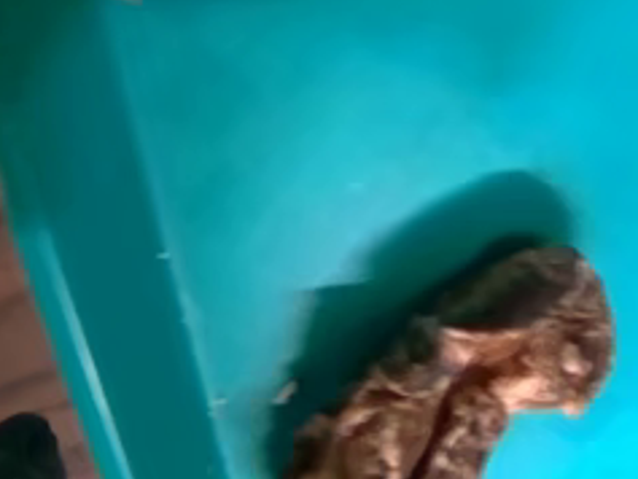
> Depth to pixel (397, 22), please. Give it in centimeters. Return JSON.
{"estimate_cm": 12.3}
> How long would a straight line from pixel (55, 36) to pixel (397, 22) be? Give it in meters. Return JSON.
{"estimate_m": 0.047}
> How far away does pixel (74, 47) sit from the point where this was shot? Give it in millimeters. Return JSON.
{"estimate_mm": 120}
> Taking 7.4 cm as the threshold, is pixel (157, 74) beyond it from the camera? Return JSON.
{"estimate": true}
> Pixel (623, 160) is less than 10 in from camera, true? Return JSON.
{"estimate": true}
